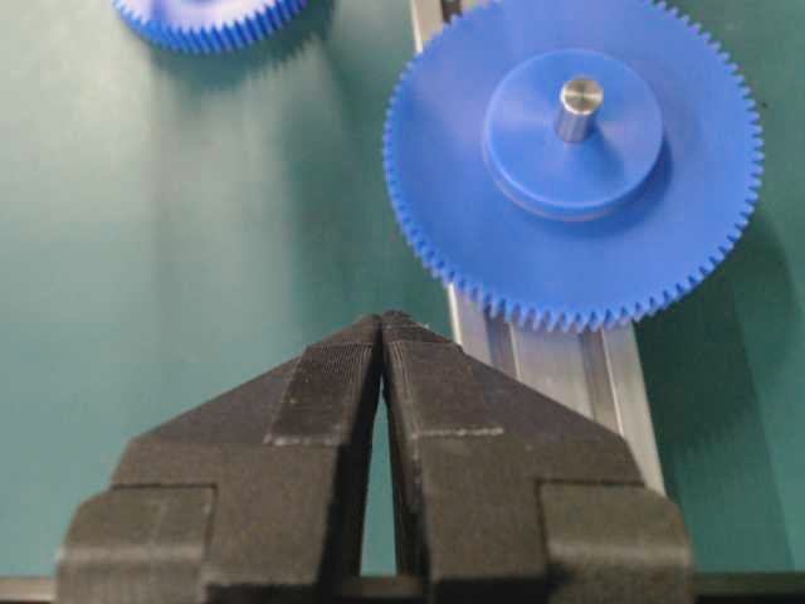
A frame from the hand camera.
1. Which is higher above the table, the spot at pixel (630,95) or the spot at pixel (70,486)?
It's the spot at pixel (630,95).
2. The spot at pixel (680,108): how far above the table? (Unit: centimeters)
It's 5.2 cm up.
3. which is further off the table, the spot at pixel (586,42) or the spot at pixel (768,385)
The spot at pixel (586,42) is higher.
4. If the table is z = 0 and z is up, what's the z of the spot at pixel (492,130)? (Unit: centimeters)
Its height is 6.0 cm.
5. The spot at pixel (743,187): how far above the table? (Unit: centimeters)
It's 5.1 cm up.
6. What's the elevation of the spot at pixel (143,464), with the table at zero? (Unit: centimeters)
It's 22.5 cm up.
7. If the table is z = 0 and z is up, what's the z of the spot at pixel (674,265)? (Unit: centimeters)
It's 5.0 cm up.
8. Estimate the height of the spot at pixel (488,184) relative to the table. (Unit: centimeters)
It's 5.2 cm up.
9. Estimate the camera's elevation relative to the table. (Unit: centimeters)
It's 29.3 cm up.
